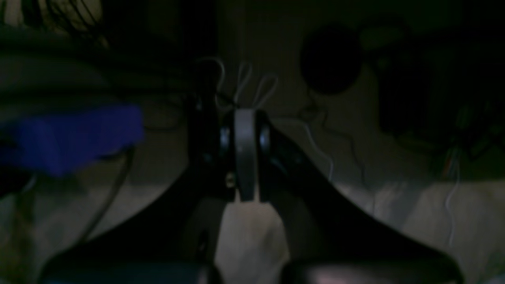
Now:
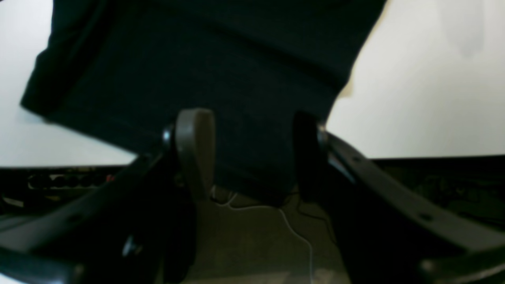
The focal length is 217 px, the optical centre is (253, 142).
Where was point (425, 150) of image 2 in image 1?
out of view
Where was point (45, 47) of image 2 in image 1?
out of view
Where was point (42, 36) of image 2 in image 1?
out of view
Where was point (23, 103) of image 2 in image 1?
out of view
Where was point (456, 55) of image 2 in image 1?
out of view
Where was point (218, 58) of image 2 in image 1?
out of view
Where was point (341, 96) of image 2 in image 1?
out of view
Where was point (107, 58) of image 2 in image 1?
out of view
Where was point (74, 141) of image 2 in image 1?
out of view
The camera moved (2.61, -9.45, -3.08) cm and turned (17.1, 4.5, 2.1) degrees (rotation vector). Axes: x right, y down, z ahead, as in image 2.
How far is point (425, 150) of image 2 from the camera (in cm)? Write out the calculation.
Match in image 1: out of view, so can't triangulate
Estimated depth ≈ 18.2 cm
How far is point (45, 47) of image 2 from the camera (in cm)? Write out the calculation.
Match in image 1: out of view, so can't triangulate
Estimated depth ≈ 14.4 cm
